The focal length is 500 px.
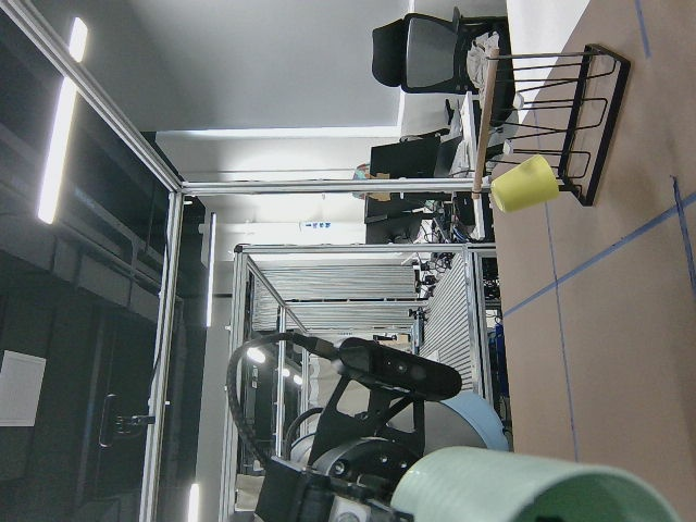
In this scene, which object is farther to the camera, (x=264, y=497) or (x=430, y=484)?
(x=264, y=497)

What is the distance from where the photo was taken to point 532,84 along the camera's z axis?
1100mm

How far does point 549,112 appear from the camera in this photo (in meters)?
0.995

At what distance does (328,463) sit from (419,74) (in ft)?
10.875

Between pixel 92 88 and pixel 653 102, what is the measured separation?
996 mm

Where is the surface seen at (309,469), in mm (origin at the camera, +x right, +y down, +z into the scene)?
(-21, 111, 267)

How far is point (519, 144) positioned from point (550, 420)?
633 mm

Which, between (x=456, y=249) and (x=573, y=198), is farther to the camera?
(x=456, y=249)

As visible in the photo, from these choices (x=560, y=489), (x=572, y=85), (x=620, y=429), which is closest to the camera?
(x=560, y=489)

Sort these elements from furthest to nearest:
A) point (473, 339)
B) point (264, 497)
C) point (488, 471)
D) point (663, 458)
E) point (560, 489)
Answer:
point (473, 339) > point (663, 458) > point (264, 497) > point (560, 489) > point (488, 471)

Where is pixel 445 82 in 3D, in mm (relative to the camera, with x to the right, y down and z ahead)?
(625, -1155, 3276)

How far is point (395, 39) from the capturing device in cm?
327.9

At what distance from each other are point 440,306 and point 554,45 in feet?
5.461

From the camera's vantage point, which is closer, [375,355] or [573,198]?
[375,355]

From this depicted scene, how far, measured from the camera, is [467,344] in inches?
81.87

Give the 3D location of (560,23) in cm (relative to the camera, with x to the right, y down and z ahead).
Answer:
(48.8, -54.6, 116.0)

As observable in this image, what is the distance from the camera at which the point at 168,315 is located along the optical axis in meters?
1.349

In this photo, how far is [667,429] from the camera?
2.051 feet

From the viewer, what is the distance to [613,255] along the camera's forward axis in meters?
0.751

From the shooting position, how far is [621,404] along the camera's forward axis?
0.737m

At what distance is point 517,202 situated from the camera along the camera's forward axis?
77.6cm

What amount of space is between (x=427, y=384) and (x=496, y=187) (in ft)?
1.691

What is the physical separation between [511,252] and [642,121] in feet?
2.082
